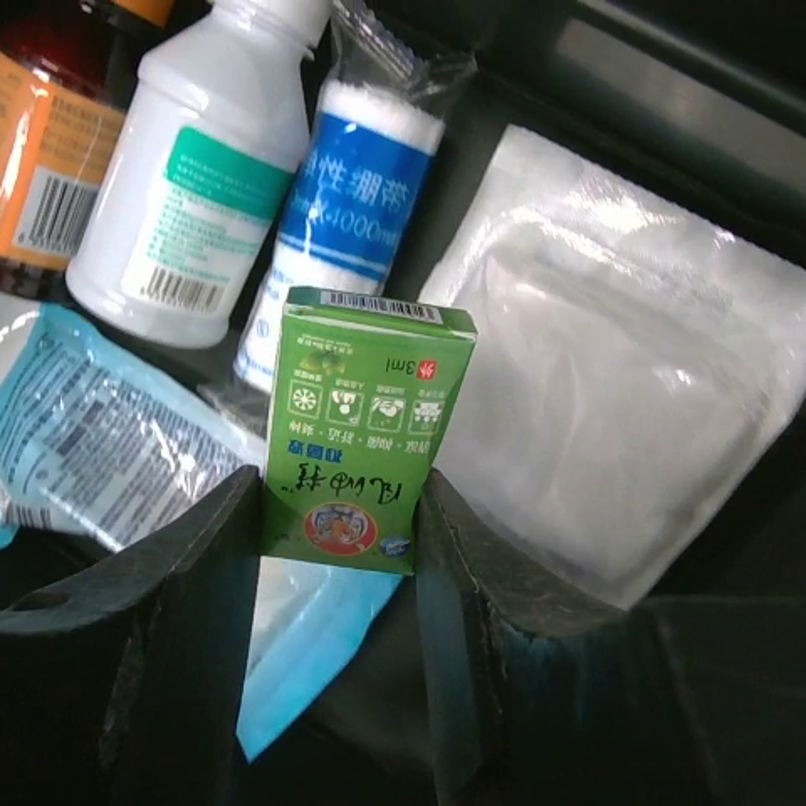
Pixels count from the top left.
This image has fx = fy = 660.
When the green box and the orange bottle are compared by distance to the camera, the closer is the green box.
The span of the green box from edge to edge is 33 millimetres.
The distance separating the green box at pixel column 363, row 420 and the orange bottle at pixel column 31, row 160 is roughly 117 millimetres.
